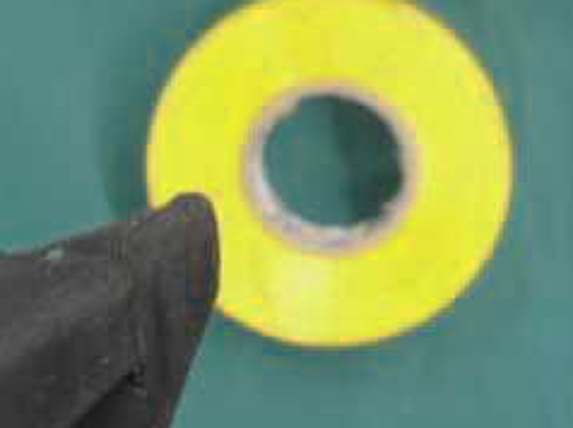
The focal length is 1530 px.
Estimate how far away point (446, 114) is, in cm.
31.4
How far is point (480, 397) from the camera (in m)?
0.343
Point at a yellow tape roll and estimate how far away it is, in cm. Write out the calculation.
Location: (309, 284)
Endpoints: (238, 12), (432, 317)
Size in the image = sqrt((432 - 238)**2 + (317 - 12)**2) = 361 px
Real size ~ 7.4 cm
Depth = focal length * real size / size in the image = 1530 * 7.4 / 361 = 31.4 cm
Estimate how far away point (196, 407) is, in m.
0.341
